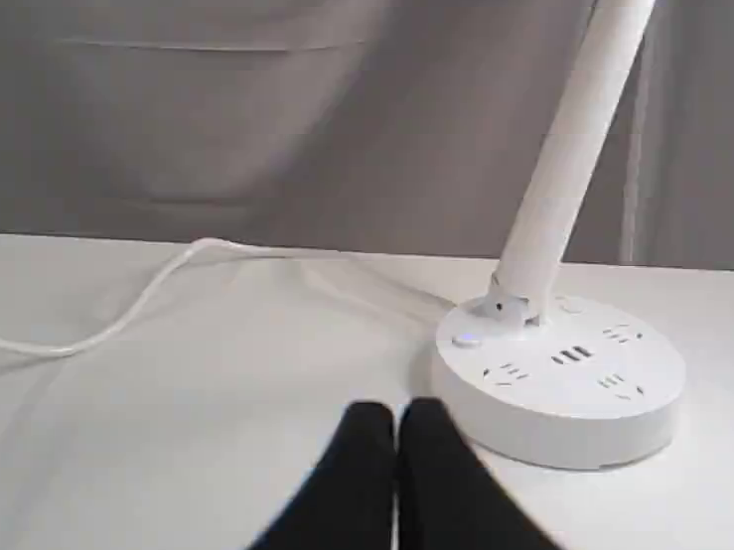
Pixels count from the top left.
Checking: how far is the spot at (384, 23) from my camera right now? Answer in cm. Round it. 139cm, roughly.
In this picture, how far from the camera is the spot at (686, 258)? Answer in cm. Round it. Roughly 145cm.
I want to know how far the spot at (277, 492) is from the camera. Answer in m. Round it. That's 0.44m.
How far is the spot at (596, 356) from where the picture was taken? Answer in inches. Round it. Roughly 20in.
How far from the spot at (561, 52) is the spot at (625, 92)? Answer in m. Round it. Looks like 0.12m.
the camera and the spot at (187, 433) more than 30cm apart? yes
